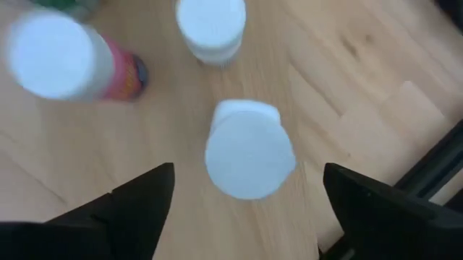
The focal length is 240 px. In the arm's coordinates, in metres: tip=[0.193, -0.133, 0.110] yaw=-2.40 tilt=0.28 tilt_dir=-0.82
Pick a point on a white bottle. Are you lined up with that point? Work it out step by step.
White bottle: at (211, 19)
Where the gripper would land: (252, 171)
Error right in the image ≈ -0.019 m
Error up in the image ≈ 0.071 m
Image right, in the arm's axes = (cos(yaw), sin(yaw)) = (cos(-2.40), sin(-2.40)) = (-0.737, -0.675)
Image up, in the arm's axes = (-sin(yaw), cos(yaw)) = (0.675, -0.737)
Move = error right * image right + error up * image up = -0.019 * (-0.737, -0.675) + 0.071 * (0.675, -0.737) = (0.062, -0.040) m
Target = tip + move = (0.193, -0.133) + (0.062, -0.040) = (0.255, -0.173) m
Distance to move = sqrt(0.062^2 + (-0.040)^2) = 0.074 m
Lined up (within 0.02 m)? 0.074 >= 0.02, so no
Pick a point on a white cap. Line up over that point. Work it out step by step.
White cap: at (58, 53)
Where the gripper would land: (252, 171)
Error right in the image ≈ -0.085 m
Error up in the image ≈ 0.054 m
Image right, in the arm's axes = (cos(yaw), sin(yaw)) = (cos(-2.40), sin(-2.40)) = (-0.737, -0.675)
Image up, in the arm's axes = (-sin(yaw), cos(yaw)) = (0.675, -0.737)
Move = error right * image right + error up * image up = -0.085 * (-0.737, -0.675) + 0.054 * (0.675, -0.737) = (0.099, 0.018) m
Target = tip + move = (0.193, -0.133) + (0.099, 0.018) = (0.292, -0.115) m
Distance to move = sqrt(0.099^2 + 0.018^2) = 0.101 m
Already lined up (within 0.02 m)? 0.101 >= 0.02, so no
